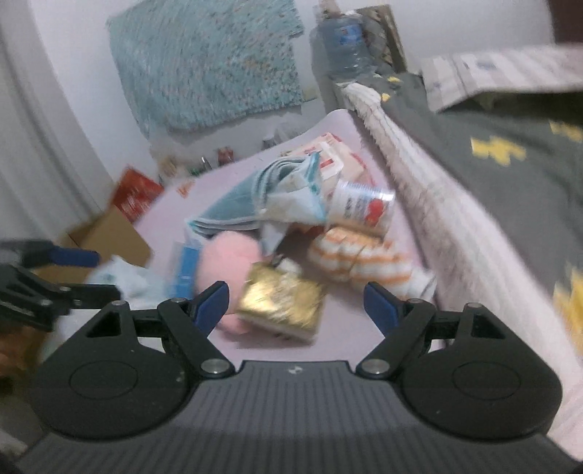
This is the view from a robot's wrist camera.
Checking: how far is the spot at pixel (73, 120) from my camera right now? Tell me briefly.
The depth is 122.2 centimeters.
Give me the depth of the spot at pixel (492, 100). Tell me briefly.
It's 34.4 centimeters away.
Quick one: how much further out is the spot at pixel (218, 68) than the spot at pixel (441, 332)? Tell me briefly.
I'd say 150.1 centimeters.
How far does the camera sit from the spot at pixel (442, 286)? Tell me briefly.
The depth is 20.4 centimeters.
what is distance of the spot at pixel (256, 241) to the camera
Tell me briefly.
Approximately 28.0 centimeters.
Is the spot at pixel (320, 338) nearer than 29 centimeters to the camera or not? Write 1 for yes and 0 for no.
1
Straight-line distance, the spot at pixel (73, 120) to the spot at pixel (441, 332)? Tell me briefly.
Roughly 199.9 centimeters.
